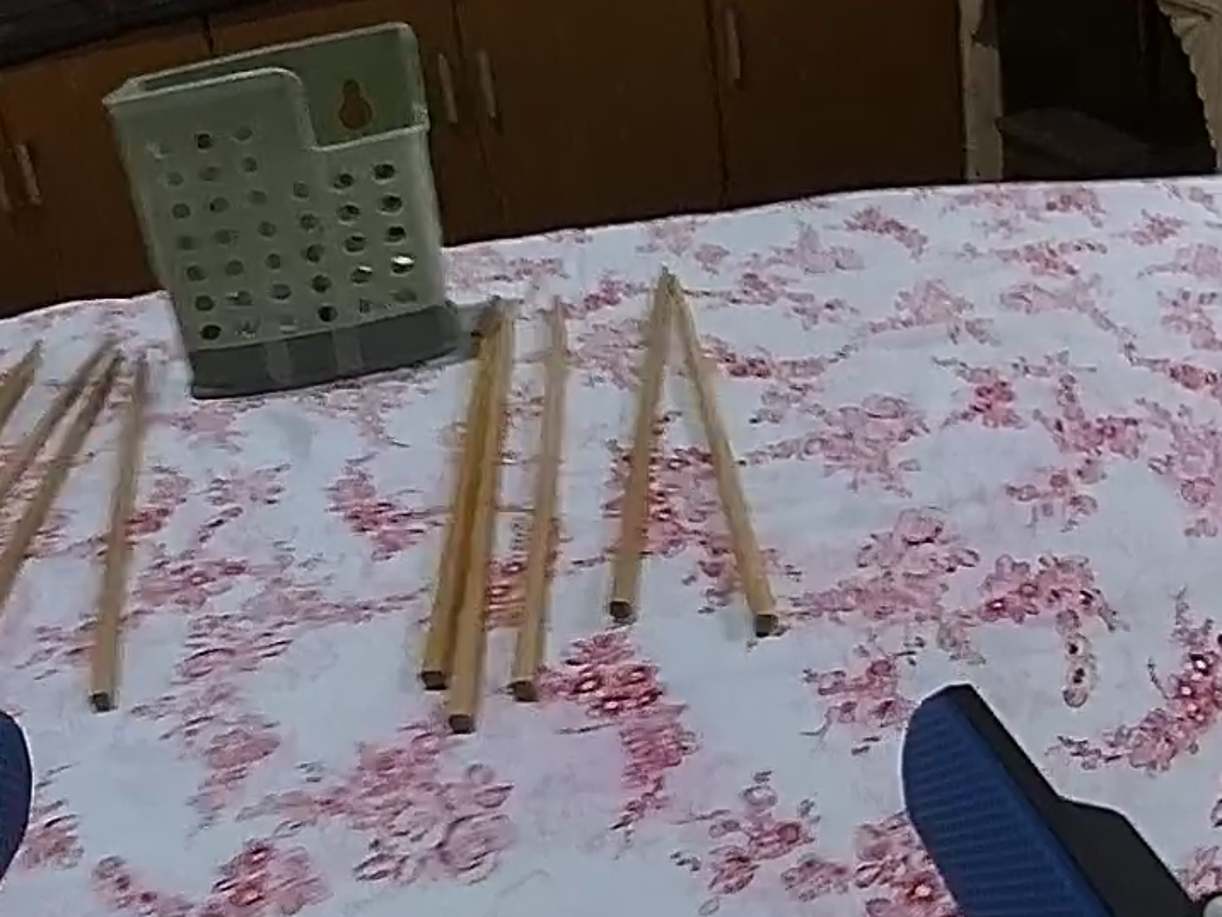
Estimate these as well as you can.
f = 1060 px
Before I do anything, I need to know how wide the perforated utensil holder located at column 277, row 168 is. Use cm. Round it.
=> The real-world width of the perforated utensil holder located at column 277, row 168 is close to 13 cm.
